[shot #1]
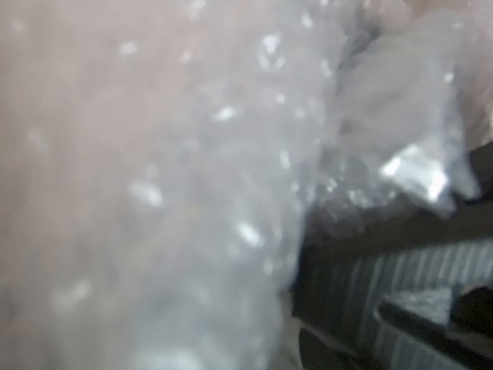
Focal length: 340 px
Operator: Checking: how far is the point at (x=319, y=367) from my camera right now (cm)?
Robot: 9.9 centimeters
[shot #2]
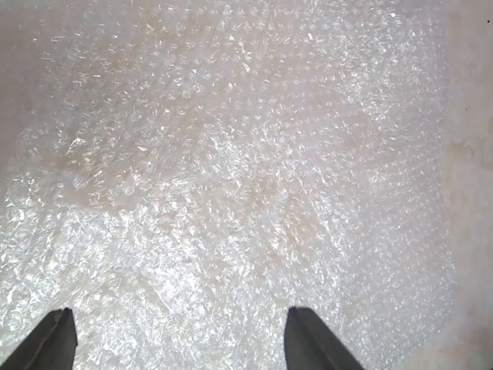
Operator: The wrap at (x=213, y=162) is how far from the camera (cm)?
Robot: 21.8 centimeters
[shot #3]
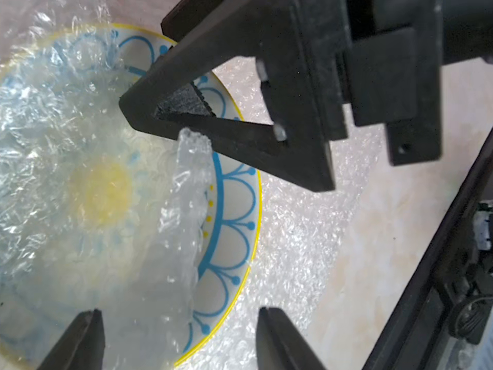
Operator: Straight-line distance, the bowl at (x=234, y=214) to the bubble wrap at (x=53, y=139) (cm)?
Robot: 8.7 centimeters
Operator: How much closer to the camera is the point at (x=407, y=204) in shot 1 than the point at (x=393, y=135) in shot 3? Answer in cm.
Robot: 3.3 centimeters
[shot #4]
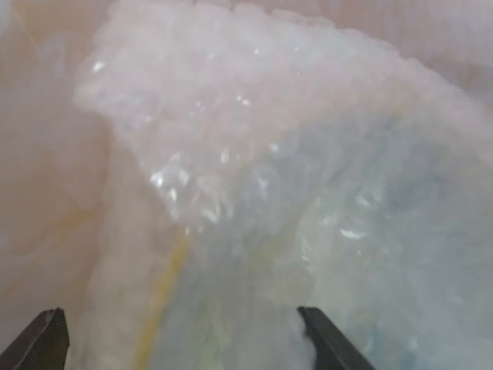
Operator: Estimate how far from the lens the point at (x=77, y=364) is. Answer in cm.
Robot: 10.5 centimeters
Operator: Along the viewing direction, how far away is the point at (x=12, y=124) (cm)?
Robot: 8.2 centimeters
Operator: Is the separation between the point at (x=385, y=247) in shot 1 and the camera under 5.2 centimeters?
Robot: no
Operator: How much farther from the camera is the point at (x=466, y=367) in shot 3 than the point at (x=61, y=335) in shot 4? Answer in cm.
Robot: 26.6 centimeters
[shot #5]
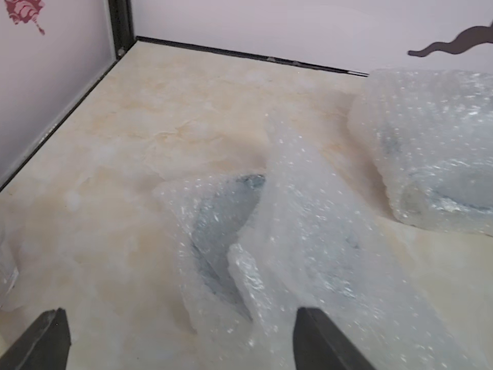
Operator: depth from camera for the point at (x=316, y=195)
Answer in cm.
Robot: 23.4 centimeters
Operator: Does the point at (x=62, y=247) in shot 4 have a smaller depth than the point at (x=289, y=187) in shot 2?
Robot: yes
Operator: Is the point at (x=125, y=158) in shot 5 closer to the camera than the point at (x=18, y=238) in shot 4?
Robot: no
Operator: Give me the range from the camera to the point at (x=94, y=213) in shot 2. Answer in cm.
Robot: 17.3 centimeters
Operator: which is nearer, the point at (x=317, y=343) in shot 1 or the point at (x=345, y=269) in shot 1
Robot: the point at (x=345, y=269) in shot 1
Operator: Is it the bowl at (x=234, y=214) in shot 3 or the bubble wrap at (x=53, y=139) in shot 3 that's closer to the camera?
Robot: the bubble wrap
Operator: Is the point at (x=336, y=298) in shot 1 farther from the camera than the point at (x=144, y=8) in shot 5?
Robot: no
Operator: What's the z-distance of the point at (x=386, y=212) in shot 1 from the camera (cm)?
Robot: 7.9 centimeters
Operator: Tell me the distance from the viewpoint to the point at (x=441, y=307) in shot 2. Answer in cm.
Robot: 39.7 centimeters
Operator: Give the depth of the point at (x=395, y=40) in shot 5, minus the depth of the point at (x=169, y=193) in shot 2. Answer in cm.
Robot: 34.4 centimeters
